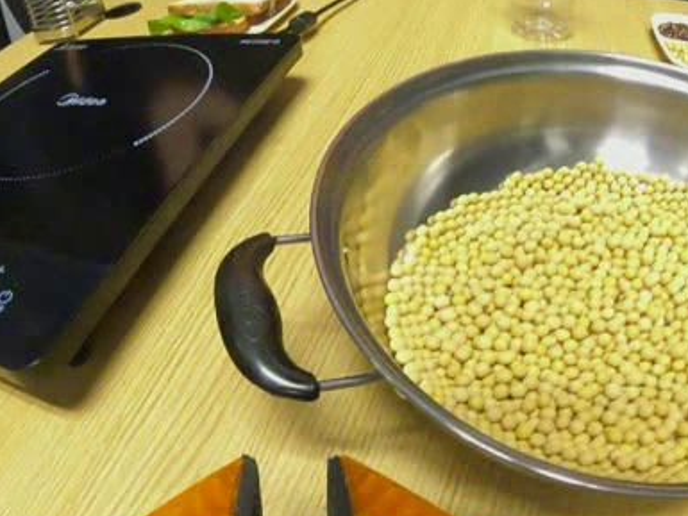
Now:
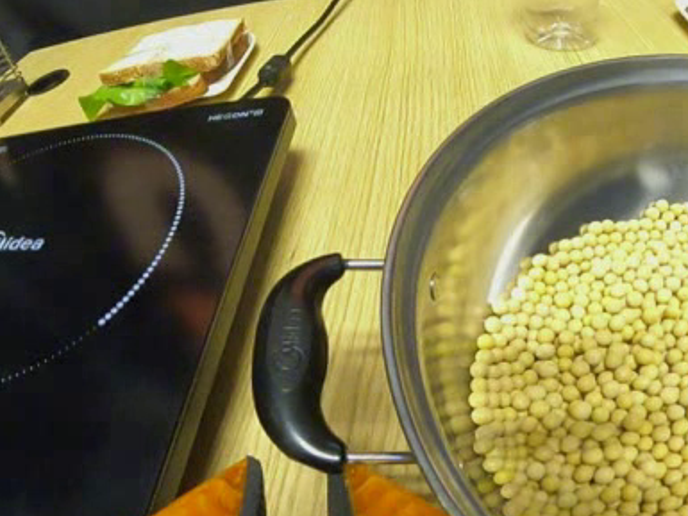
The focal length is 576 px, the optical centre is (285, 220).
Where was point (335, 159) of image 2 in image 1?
[327, 88]
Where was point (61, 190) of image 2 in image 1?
[124, 75]
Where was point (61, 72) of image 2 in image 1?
[135, 3]
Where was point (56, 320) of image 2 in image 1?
[104, 144]
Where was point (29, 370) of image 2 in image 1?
[78, 169]
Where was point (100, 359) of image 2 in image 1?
[128, 164]
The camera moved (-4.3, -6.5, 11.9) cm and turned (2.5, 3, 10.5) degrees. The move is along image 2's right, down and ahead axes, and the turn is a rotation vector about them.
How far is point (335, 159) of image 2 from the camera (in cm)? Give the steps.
Match in image 1: (327, 88)
Lens distortion: too large to triangulate
Estimated depth: about 35.7 cm
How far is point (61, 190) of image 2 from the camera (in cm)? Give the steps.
Match in image 1: (124, 75)
Lens distortion: too large to triangulate
Estimated depth: about 31.0 cm
